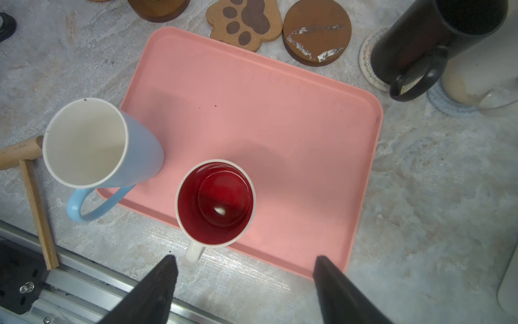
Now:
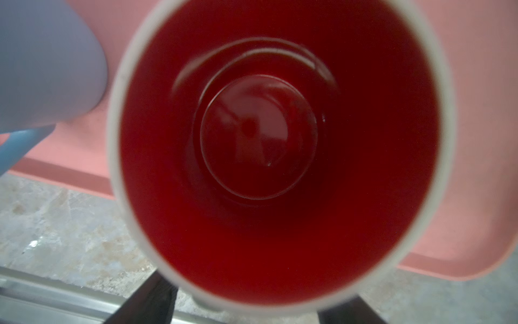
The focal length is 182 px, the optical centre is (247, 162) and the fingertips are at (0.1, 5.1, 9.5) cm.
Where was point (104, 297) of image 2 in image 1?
[128, 281]
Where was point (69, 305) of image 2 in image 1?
[106, 284]
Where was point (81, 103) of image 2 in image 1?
[150, 174]
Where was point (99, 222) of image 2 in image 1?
[139, 232]
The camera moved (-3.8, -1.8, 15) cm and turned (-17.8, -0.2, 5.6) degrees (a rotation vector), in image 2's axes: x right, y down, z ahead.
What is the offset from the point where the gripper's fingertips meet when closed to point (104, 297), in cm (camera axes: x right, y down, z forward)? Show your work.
In image 1: (128, 281)
Lens distortion: small
Corrected for the turn = (128, 281) rotated by (17.8, 0.2, -5.6) degrees = (153, 221)
Shift in y = 221 - 297 = -76 px
Pixels from centre = 221 - 162 = 59 px
Depth = (focal length * move down - pixels from centre * move ahead) / shift = (182 * (-1.8) - 59 * 15) / (-76) = (-327.6 - 885) / (-76) = -1212.6 / (-76) = 16.0 cm
Right of the camera ≈ -12.6 cm
Down from the camera ≈ 11.2 cm
From the fingertips = (right, down, depth) - fingertips = (-12.6, 11.2, 16.0) - (0.1, 5.1, 9.5) = (-12.7, 6.1, 6.5) cm
Between the fingers? no
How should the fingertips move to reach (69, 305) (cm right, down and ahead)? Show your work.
In image 1: (106, 284)
Lens distortion: small
Corrected for the turn = (106, 284) rotated by (17.8, 0.2, -5.6) degrees = (135, 225)
Shift in y = 225 - 305 = -80 px
Pixels from centre = 225 - 162 = 63 px
Depth = (focal length * move down - pixels from centre * move ahead) / shift = (182 * (-1.8) - 63 * 15) / (-80) = (-327.6 - 945) / (-80) = -1272.6 / (-80) = 15.9 cm
Right of the camera ≈ -15.6 cm
Down from the camera ≈ 11.8 cm
From the fingertips = (right, down, depth) - fingertips = (-15.6, 11.8, 15.9) - (0.1, 5.1, 9.5) = (-15.7, 6.7, 6.4) cm
Between the fingers? no
